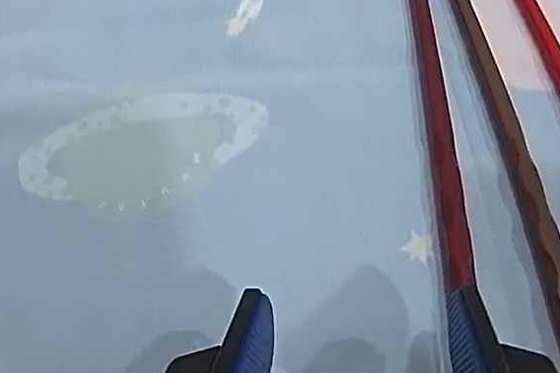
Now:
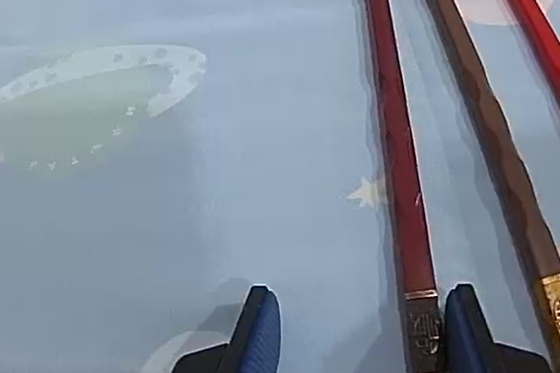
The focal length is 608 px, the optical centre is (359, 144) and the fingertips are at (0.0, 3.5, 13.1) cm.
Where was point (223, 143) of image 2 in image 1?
[283, 195]
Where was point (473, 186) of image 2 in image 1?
[511, 244]
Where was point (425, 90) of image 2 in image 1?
[470, 152]
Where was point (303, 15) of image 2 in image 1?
[357, 74]
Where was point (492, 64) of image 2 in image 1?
[530, 128]
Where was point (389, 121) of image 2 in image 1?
[442, 182]
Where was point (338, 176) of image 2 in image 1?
[392, 231]
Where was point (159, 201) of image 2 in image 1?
[224, 247]
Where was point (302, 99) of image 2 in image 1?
[358, 157]
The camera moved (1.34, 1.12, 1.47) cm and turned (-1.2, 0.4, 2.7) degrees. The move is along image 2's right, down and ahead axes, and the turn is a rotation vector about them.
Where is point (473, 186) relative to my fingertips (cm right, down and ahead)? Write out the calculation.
In image 1: (511, 244)
Lens distortion: too large to triangulate
Estimated depth ≈ 14.6 cm
Right of the camera = (x - centre x) * depth / focal length = (473 - 359) * 14.6 / 608 = 2.7 cm
Down from the camera = (y - centre y) * depth / focal length = (186 - 144) * 14.6 / 608 = 1.0 cm
From the fingertips = (right, down, depth) - fingertips = (2.7, 1.0, 14.6) - (0.0, 3.5, 13.1) = (2.7, -2.5, 1.5) cm
Between the fingers? no
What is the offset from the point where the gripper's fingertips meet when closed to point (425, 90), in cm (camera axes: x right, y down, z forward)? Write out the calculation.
In image 1: (470, 152)
Lens distortion: small
Without the rotation = (470, 152) rotated by (1.2, -0.4, -2.7) degrees = (466, 134)
Disparity in y = 134 - 90 = 44 px
Pixels from centre = 134 - 144 = -10 px
Depth = (focal length * move down - pixels from centre * move ahead) / disparity = (608 * 1.12 - (-10) * 1.47) / 44 = (680.96 - (-14.7)) / 44 = 695.66 / 44 = 15.8 cm
Right of the camera = (x - centre x) * depth / focal length = (425 - 359) * 15.8 / 608 = 1.7 cm
Down from the camera = (y - centre y) * depth / focal length = (90 - 144) * 15.8 / 608 = -1.4 cm
From the fingertips = (right, down, depth) - fingertips = (1.7, -1.4, 15.8) - (0.0, 3.5, 13.1) = (1.7, -4.9, 2.7) cm
Between the fingers? no
